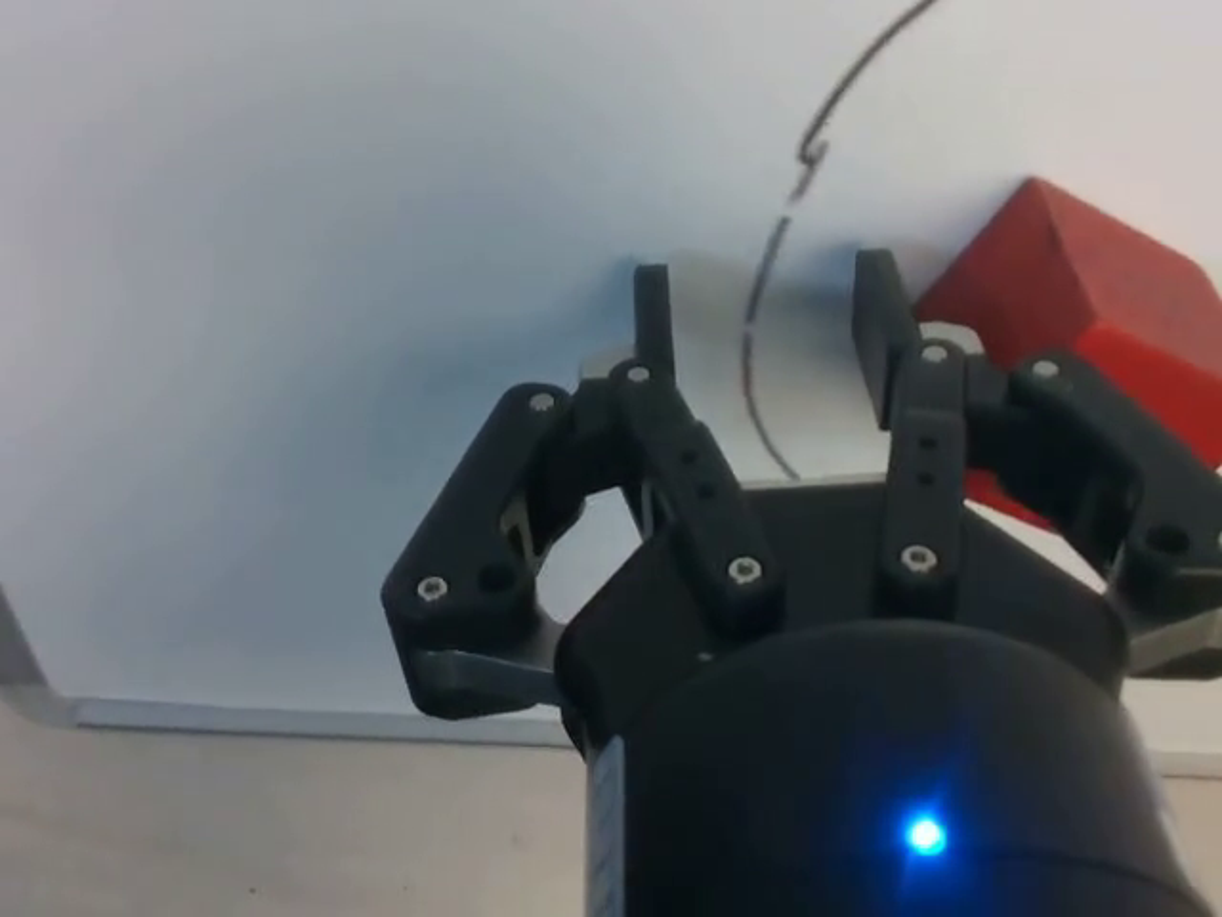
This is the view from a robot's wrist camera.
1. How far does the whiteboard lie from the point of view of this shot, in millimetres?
269 millimetres
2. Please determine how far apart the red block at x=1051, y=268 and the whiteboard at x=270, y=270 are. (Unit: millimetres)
171 millimetres
